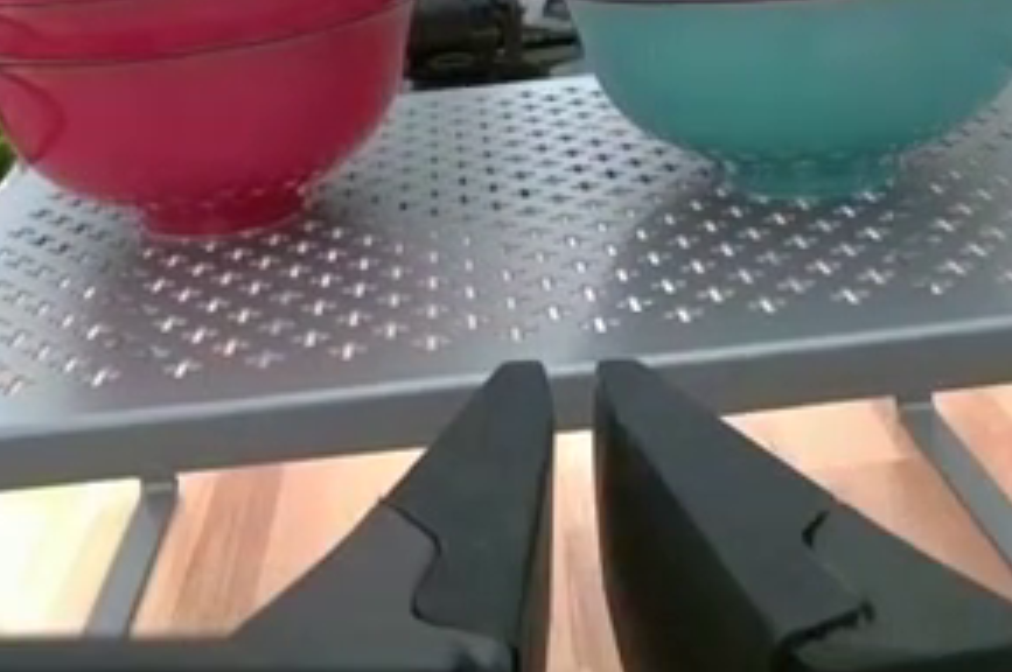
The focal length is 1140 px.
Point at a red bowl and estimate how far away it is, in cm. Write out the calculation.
Pixel: (197, 138)
Edges: (18, 150), (390, 101)
Apparent span = √((390 − 18)² + (150 − 101)²) = 375 px
Real span ≈ 8.9 cm
Distance = focal length × real span ÷ apparent span = 1140 × 8.9 ÷ 375 = 27.1 cm
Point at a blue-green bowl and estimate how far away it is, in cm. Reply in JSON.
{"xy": [796, 85], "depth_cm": 23.5}
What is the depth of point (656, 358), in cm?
20.4
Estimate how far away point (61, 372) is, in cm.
22.2
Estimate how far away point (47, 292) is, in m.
0.264
